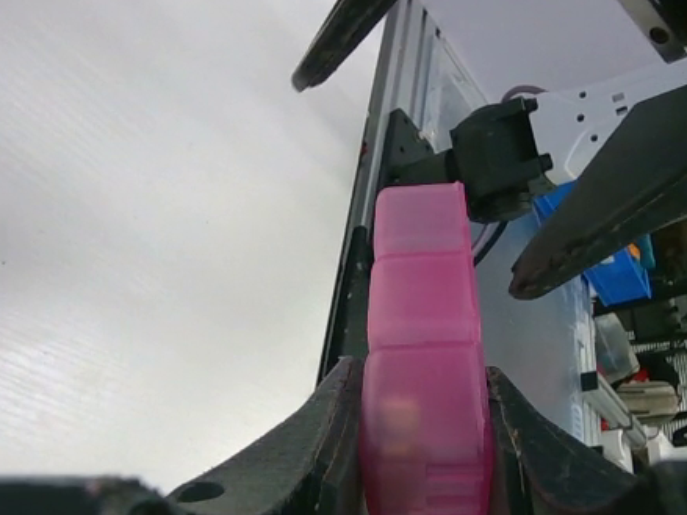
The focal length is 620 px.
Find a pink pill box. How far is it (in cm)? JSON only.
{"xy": [424, 421], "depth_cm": 10.7}
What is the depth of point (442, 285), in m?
0.130
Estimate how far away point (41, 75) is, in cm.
29.6
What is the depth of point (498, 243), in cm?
75.5
